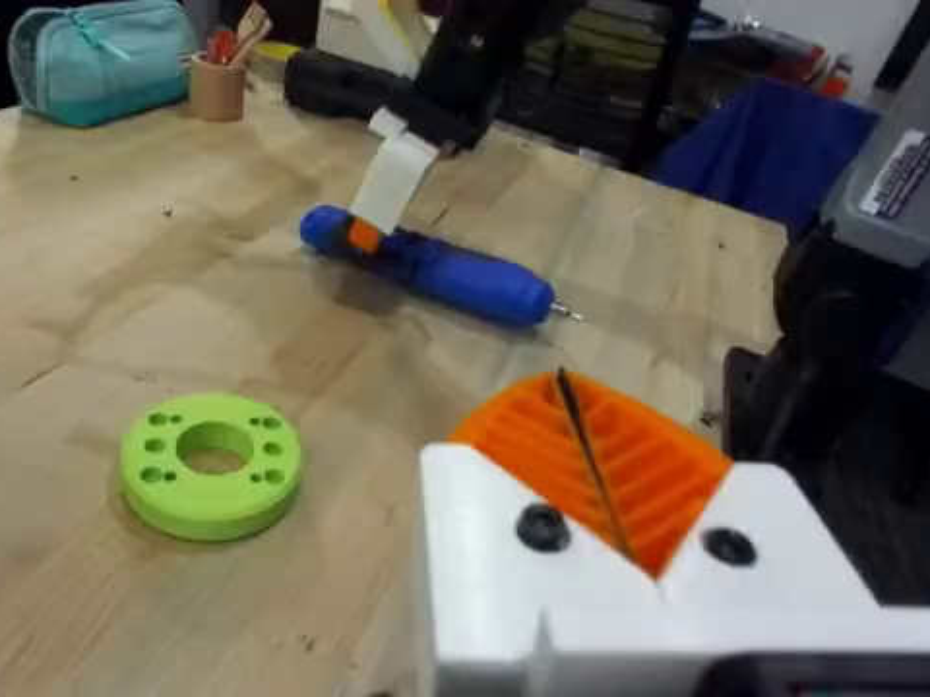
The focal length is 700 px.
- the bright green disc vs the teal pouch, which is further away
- The teal pouch.
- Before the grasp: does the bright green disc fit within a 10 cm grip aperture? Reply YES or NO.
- YES.
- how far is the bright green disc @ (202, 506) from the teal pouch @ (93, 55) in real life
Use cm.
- Approximately 53.1 cm.
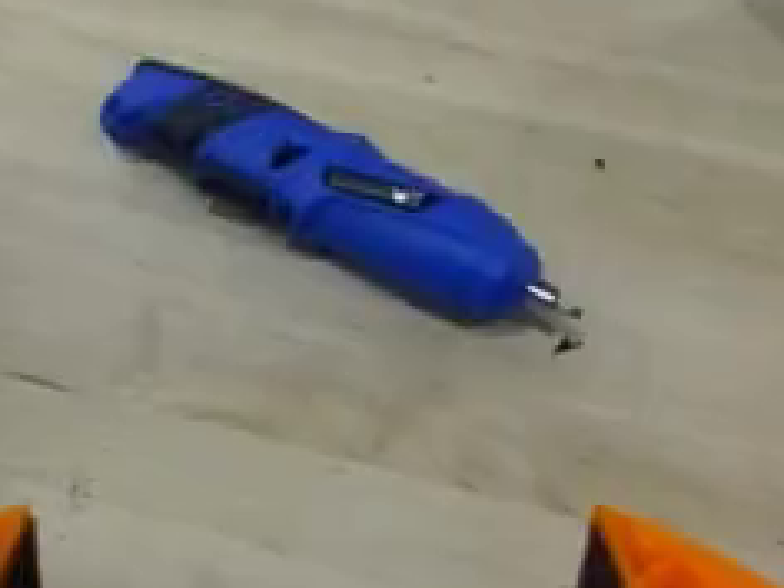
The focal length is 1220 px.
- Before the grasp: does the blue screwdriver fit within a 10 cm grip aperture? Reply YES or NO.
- YES.
